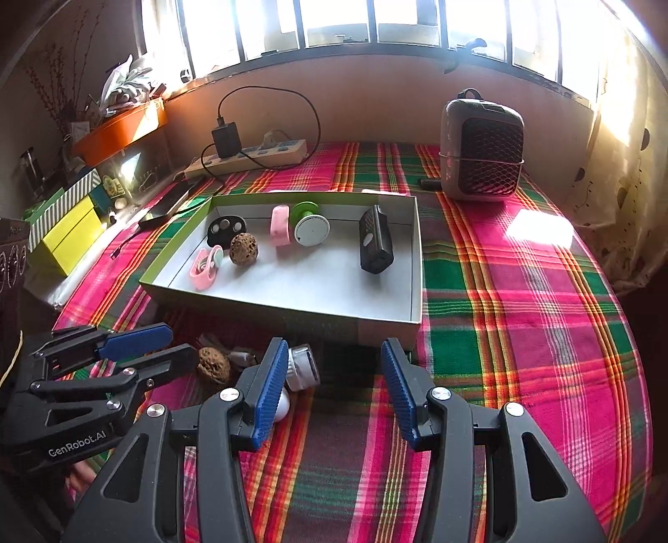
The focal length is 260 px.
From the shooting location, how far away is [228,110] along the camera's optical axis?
18.02 inches

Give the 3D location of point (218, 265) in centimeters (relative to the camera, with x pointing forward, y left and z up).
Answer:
(23.8, 11.3, 1.5)

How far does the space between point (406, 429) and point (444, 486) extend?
0.031 metres

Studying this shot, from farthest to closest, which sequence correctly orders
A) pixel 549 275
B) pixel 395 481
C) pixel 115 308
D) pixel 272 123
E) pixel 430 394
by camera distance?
pixel 272 123, pixel 115 308, pixel 549 275, pixel 395 481, pixel 430 394

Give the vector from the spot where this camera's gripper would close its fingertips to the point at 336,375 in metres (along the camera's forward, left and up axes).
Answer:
(0.032, -0.002, -0.026)

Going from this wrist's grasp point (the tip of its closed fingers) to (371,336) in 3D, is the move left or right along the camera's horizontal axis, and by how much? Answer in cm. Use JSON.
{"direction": "right", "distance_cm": 2.4}

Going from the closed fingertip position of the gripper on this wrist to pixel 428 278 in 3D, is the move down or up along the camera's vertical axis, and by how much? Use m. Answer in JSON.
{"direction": "up", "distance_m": 0.038}

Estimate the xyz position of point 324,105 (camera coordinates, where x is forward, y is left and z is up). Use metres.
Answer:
(0.437, 0.015, 0.355)

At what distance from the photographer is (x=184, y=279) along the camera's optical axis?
0.236 m

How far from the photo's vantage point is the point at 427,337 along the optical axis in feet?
0.564

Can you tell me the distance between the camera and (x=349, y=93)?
0.410m

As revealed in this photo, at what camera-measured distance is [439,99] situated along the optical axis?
0.378 metres

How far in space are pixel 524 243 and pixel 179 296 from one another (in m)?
0.350

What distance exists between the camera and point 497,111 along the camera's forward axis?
20.1cm

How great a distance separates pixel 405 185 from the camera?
1.081 feet

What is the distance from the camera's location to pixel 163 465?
0.145ft

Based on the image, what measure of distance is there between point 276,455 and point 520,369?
175mm

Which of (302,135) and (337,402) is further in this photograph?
(302,135)

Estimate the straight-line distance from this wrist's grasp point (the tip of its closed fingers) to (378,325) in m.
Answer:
0.034

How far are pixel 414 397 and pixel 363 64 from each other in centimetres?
53.2

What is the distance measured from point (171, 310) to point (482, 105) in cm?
39.6

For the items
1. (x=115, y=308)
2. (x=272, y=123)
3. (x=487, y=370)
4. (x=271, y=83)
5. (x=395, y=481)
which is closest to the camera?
(x=395, y=481)

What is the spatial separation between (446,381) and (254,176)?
40.5 cm

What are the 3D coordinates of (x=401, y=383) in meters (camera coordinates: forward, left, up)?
(0.084, -0.025, -0.037)

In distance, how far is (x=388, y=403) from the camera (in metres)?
0.144

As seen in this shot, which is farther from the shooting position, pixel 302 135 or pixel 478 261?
pixel 302 135

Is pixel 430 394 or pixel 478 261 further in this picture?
pixel 478 261
